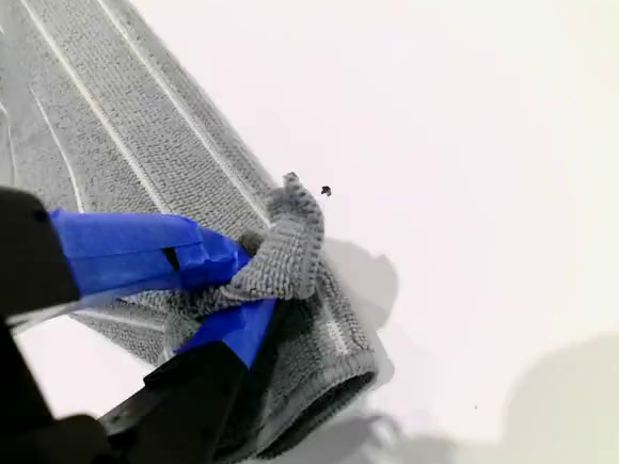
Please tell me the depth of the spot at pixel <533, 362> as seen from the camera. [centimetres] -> 13.4
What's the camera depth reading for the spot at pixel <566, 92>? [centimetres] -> 13.0
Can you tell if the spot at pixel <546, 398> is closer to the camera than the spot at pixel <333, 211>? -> Yep
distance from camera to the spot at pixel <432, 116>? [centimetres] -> 15.0
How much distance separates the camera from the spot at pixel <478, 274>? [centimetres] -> 14.3
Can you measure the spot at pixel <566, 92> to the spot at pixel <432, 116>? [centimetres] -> 3.7
